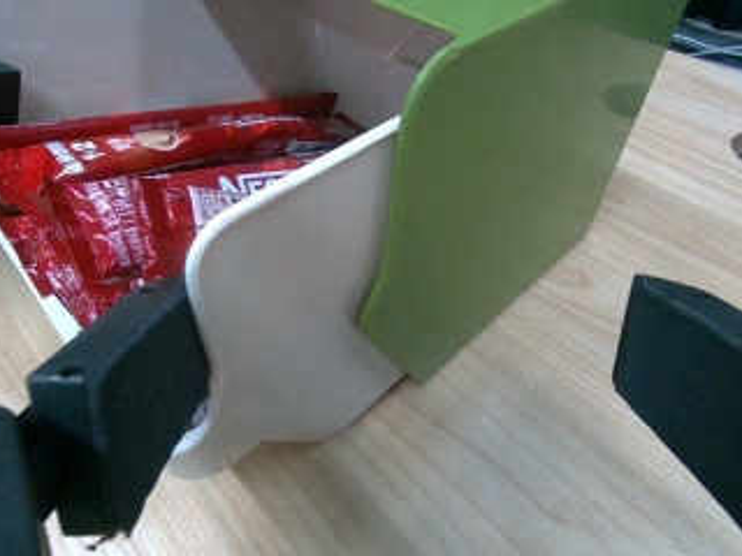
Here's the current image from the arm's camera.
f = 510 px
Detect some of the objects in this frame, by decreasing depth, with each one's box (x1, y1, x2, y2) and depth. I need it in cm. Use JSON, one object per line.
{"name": "red snack packet", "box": [134, 155, 315, 280], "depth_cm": 15.4}
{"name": "red snack packet", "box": [49, 176, 155, 280], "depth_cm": 14.9}

